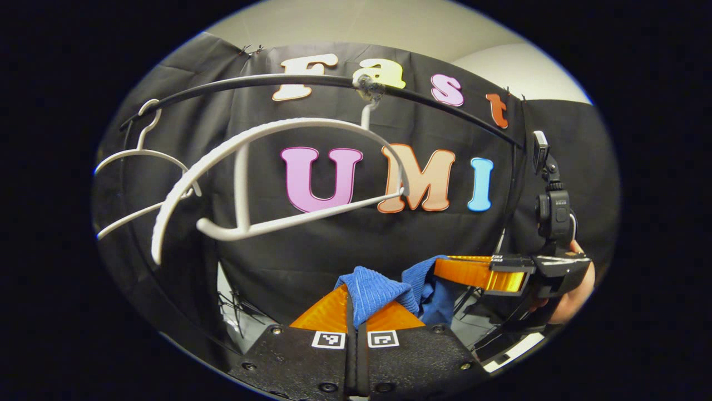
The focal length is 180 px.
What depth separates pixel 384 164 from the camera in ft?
2.227

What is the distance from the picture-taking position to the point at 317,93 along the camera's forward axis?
614 mm

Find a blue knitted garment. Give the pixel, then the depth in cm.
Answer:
[378, 289], 11.1 cm

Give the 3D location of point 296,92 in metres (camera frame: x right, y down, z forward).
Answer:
(-0.263, -0.556, 0.607)

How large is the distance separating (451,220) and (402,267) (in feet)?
1.059

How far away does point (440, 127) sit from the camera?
678 millimetres

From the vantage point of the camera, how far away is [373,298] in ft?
0.333

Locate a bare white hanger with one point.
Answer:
(278, 184)

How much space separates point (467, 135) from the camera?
2.205 feet

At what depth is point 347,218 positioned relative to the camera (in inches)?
25.78

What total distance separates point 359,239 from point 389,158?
377 mm

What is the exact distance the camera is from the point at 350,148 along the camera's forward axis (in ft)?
2.143

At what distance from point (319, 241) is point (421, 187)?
479 mm

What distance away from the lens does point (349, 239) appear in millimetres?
672

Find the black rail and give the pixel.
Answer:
(311, 82)

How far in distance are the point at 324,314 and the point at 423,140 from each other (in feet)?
2.547

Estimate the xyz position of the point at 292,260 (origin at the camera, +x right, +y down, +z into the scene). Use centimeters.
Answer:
(-25.7, 26.2, 66.0)
